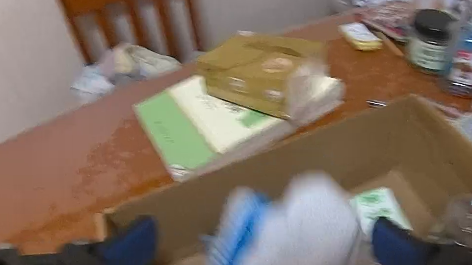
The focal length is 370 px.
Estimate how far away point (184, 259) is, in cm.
33.1
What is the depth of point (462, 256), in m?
0.087
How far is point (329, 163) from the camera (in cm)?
32.4
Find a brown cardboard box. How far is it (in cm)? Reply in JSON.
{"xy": [264, 73], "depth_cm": 40.3}
